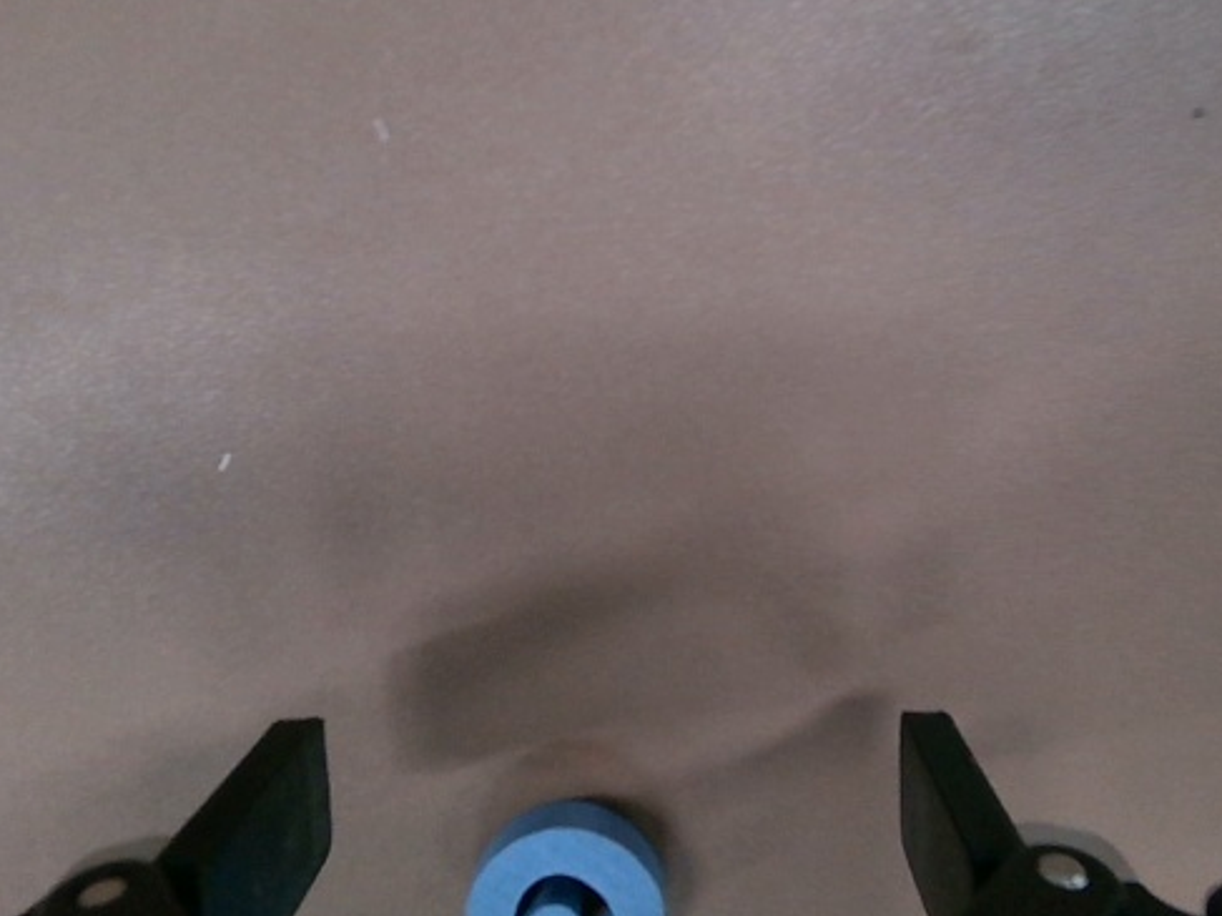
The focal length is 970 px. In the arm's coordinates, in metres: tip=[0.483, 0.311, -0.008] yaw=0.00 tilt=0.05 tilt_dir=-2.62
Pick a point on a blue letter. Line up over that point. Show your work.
Blue letter: at (570, 889)
Going straight down, the gripper lands at: (613, 731)
Error right in the image ~ -0.007 m
Error up in the image ~ -0.024 m
Image right, in the arm's axes = (cos(yaw), sin(yaw)) = (cos(0.00), sin(0.00)) = (1.000, 0.000)
Image up, in the arm's axes = (-sin(yaw), cos(yaw)) = (0.000, 1.000)
Move = error right * image right + error up * image up = -0.007 * (1.000, 0.000) + (-0.024) * (0.000, 1.000) = (-0.007, -0.024) m
Goal = tip + move = (0.483, 0.311) + (-0.007, -0.024) = (0.476, 0.287) m
Distance to move = sqrt((-0.007)**2 + (-0.024)**2) = 0.025 m
Lined up already (within 0.02 m)? 0.025 >= 0.02, so no
